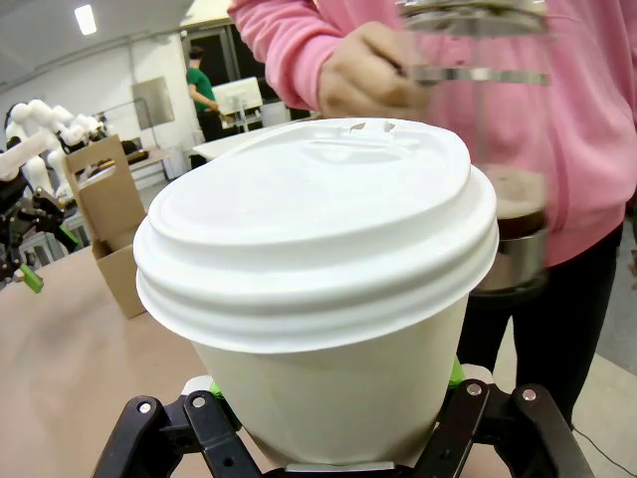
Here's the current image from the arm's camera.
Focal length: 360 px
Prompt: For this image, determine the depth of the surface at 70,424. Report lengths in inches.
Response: The camera is 10.5 inches from the surface at 70,424.

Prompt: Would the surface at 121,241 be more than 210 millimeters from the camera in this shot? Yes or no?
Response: yes

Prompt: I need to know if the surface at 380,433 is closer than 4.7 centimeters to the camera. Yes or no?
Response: no

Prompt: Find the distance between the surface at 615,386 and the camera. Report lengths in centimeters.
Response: Depth: 96.9 centimeters.

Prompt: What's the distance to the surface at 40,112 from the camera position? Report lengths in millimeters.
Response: Estimated at 1524 millimeters.

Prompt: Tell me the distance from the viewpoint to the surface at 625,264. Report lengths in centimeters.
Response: That's 157.1 centimeters.

